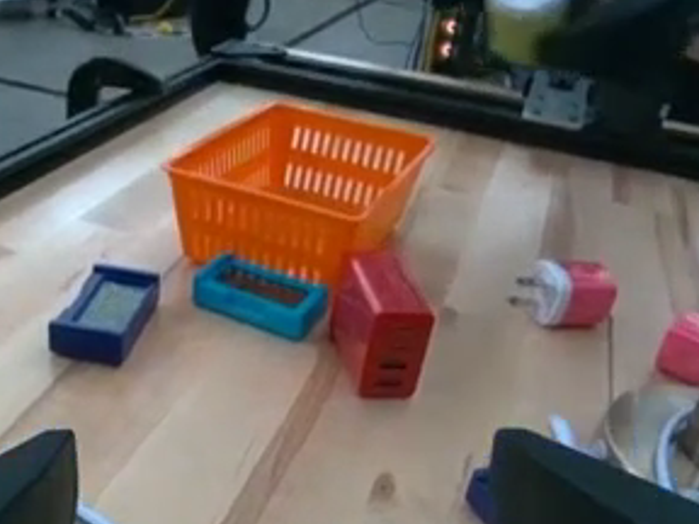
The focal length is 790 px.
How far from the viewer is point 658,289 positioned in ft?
1.653

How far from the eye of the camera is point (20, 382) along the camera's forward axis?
0.317 m

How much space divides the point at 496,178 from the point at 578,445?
0.340 meters

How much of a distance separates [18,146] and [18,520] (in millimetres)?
475

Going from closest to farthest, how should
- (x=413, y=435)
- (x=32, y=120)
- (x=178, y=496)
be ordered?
(x=178, y=496) → (x=413, y=435) → (x=32, y=120)

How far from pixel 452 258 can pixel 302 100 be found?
327 millimetres

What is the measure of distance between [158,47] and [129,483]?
3.917 metres

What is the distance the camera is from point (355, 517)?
28.4 cm

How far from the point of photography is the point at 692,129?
0.753 meters

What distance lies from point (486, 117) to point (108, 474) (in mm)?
542

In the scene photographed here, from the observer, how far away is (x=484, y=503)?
0.965 feet

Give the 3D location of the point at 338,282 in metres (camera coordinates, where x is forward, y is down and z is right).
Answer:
(0.409, 0.011, -0.007)

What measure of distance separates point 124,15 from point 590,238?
3.972 metres

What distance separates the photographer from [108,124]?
58.4cm

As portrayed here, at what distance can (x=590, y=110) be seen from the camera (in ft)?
2.441

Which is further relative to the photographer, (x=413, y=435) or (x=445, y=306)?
(x=445, y=306)

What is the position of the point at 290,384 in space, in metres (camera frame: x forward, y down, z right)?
(0.352, 0.055, -0.027)

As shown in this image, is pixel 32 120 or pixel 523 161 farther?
pixel 32 120

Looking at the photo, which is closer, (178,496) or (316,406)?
(178,496)

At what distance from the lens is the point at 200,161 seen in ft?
1.458

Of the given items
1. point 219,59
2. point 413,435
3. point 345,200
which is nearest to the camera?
point 413,435

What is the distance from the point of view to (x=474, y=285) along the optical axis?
18.53 inches

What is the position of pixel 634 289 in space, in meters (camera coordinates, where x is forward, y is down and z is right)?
(0.499, 0.018, 0.166)
